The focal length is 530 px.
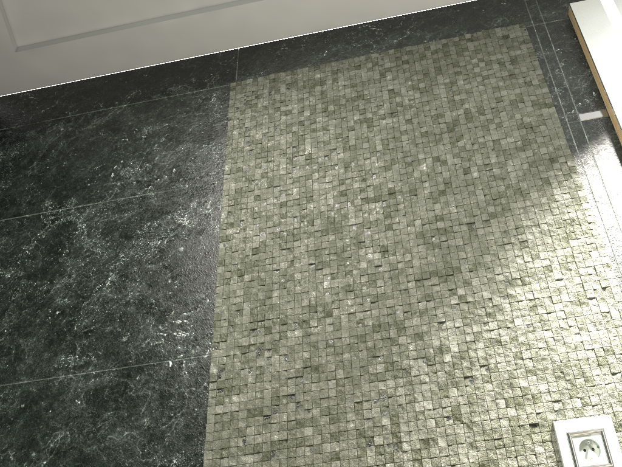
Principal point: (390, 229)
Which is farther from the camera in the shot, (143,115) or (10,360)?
(143,115)

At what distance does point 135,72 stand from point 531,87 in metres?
1.46

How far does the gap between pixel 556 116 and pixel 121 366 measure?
4.62ft

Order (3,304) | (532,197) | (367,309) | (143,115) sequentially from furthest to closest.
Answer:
(143,115) > (3,304) > (532,197) > (367,309)

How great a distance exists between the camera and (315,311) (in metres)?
1.39

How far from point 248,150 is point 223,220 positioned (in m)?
0.26

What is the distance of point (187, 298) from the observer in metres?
1.48

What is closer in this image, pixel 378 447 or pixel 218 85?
pixel 378 447

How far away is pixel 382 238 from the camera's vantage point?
4.82 ft

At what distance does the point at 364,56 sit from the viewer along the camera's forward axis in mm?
1842

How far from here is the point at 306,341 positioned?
1354 millimetres

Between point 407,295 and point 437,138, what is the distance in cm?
52

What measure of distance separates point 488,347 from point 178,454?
0.78 meters

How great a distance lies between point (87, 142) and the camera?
1.86 metres

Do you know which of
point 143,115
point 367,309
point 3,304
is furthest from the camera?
point 143,115

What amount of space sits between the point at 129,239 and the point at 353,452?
95 cm

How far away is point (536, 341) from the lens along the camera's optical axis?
1258 millimetres

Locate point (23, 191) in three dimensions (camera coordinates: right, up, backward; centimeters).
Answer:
(-124, 13, -179)

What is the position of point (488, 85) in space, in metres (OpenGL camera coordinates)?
(0.31, 0.46, -1.68)

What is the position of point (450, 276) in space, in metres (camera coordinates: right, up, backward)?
(0.16, -0.12, -1.38)

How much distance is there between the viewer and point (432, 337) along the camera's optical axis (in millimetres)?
1305

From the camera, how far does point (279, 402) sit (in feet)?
4.23
